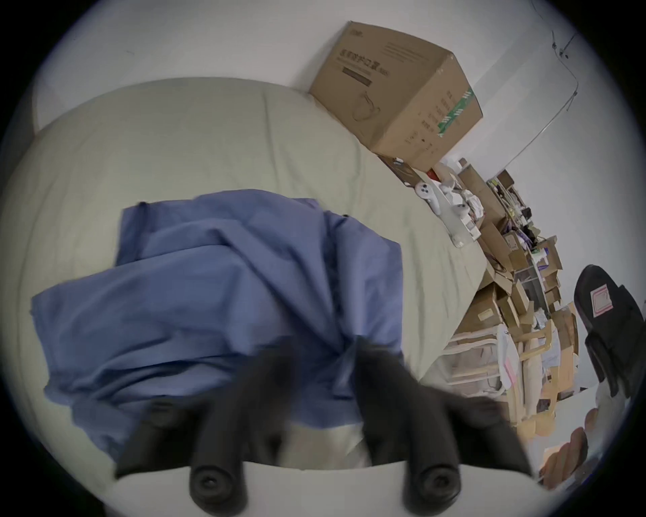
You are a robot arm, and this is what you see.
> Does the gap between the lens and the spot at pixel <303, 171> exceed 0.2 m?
Yes
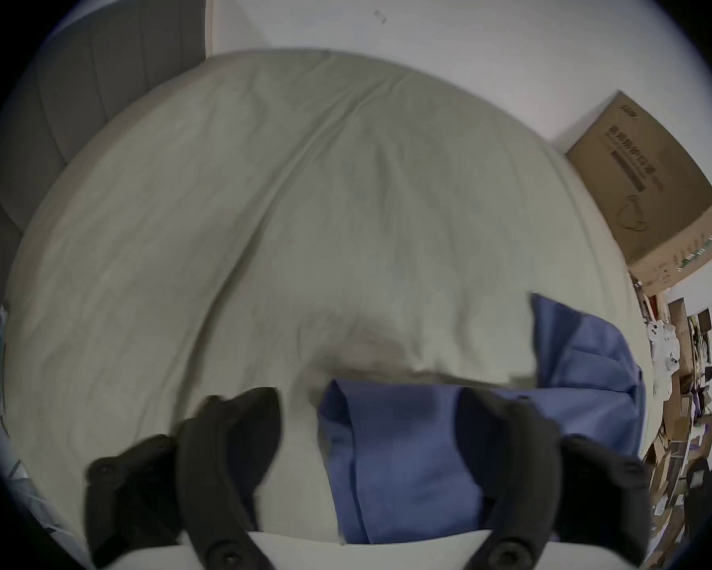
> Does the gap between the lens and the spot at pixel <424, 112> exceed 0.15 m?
Yes
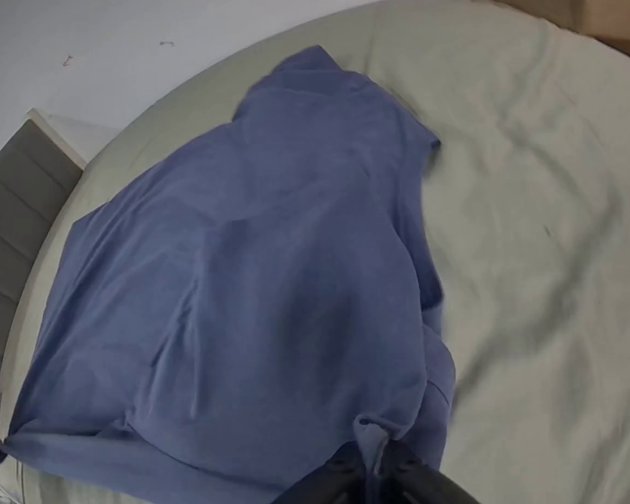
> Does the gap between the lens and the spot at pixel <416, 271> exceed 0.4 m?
No
